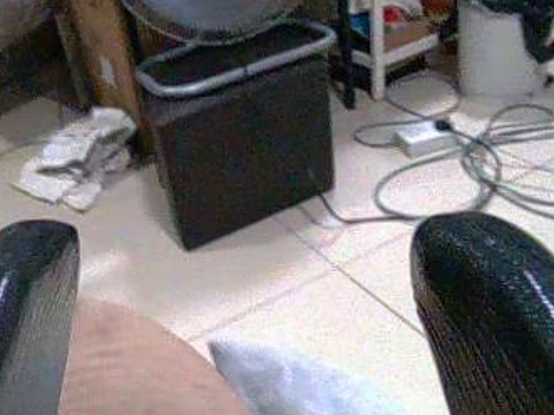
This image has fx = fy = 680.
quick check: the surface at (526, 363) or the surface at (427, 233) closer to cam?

the surface at (526, 363)

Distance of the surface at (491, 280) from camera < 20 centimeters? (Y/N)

Y

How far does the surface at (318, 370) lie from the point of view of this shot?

72.1 centimeters

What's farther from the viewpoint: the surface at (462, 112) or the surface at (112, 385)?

the surface at (462, 112)

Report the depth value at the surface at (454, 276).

9.1 centimeters

